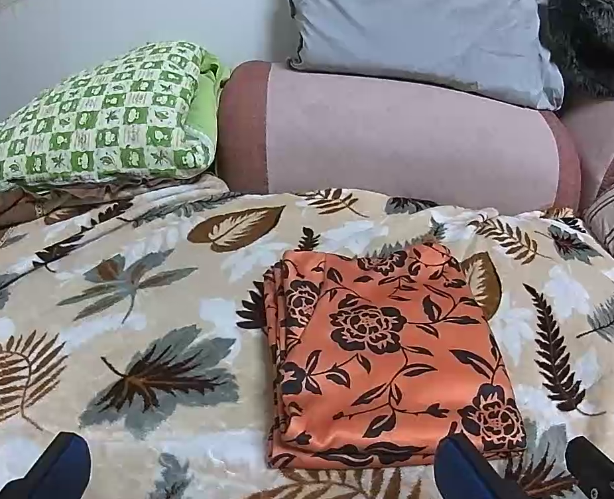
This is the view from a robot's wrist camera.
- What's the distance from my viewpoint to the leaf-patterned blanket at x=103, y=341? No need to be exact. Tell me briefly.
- I'd say 408 mm.
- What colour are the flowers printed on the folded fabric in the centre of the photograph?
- The printed flowers are black or very dark brown.
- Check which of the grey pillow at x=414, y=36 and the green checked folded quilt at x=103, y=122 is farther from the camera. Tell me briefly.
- My answer is the grey pillow.
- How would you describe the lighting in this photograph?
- Fairly even indoor lighting
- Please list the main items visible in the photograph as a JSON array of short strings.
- ["folded floral cloth", "leaf-patterned blanket", "checked cushion or folded quilt", "bolster", "pillow", "dark furry item", "gripper tips"]
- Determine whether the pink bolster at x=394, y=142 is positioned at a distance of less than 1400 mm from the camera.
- yep
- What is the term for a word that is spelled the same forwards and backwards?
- A palindrome
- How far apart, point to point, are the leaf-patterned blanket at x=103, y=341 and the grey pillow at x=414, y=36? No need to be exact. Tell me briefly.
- approx 828 mm
